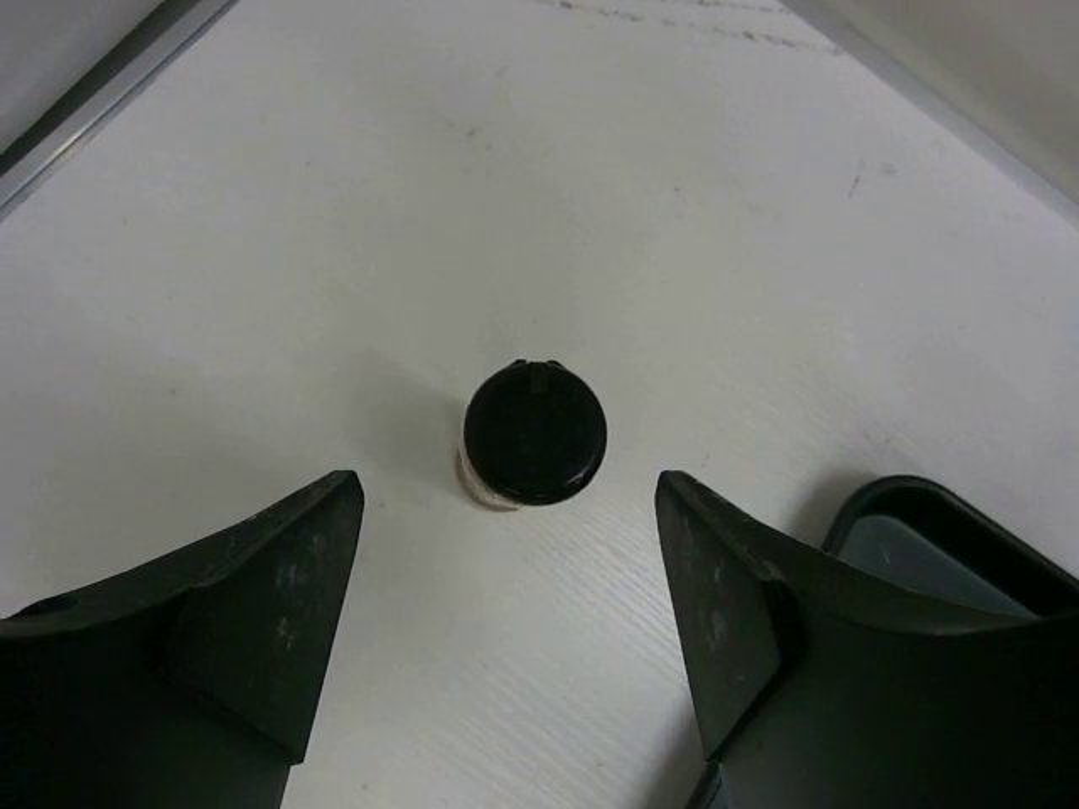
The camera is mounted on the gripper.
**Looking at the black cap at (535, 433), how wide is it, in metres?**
Maybe 0.041 metres.

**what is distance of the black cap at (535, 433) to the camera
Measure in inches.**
Looks like 7.3 inches.

